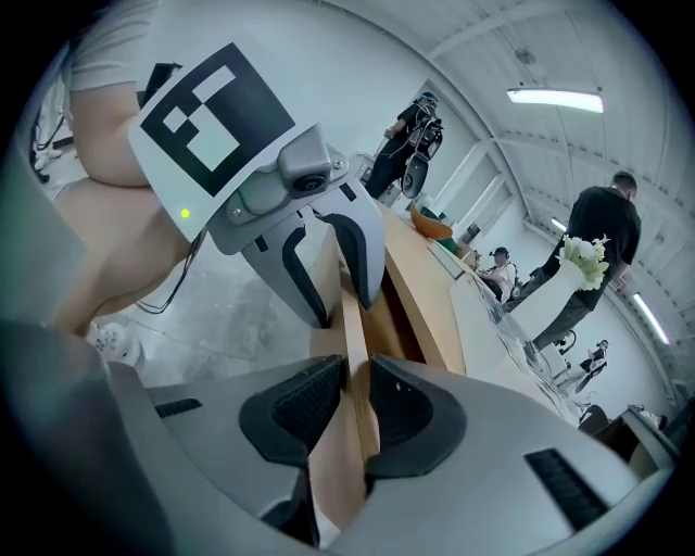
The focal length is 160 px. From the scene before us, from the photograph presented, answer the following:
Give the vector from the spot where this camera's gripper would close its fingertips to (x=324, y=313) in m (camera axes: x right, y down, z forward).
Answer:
(-0.021, -0.021, 0.034)

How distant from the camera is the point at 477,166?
2480mm

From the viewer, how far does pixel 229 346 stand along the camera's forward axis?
0.390 metres

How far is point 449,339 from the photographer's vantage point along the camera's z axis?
129 mm

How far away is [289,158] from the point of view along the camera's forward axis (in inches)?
2.50

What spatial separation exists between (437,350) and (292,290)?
0.396 feet

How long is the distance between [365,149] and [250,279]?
248.7 cm

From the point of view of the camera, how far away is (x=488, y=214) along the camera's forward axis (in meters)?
3.236

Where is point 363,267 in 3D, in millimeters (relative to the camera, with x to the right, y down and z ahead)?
(6, -7, 132)

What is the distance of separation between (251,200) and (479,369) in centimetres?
18.9

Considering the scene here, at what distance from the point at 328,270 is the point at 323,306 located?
0.075 metres

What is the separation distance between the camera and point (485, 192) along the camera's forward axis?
284.9cm

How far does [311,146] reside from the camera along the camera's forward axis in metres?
0.064

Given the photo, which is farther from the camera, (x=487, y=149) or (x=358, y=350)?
(x=487, y=149)

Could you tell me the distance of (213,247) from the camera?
0.595 m

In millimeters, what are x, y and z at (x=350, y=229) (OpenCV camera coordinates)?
(-4, -35, 119)

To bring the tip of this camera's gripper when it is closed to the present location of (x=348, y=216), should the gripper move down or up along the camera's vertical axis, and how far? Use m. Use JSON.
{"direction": "up", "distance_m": 0.095}

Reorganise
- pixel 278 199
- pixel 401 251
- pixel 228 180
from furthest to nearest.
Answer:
pixel 401 251, pixel 278 199, pixel 228 180

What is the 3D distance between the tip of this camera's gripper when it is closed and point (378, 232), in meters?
0.091

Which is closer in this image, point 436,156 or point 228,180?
point 228,180

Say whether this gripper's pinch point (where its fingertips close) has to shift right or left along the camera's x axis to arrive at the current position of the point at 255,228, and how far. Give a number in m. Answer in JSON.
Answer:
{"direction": "left", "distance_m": 0.057}

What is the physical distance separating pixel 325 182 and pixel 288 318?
582 millimetres

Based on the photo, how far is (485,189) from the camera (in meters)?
2.829

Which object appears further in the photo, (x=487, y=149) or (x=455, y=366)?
(x=487, y=149)

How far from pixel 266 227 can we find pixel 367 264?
7.8 cm

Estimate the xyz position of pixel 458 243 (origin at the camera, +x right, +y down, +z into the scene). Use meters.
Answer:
(2.250, -0.718, 3.208)

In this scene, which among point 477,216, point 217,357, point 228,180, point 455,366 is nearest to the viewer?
point 228,180
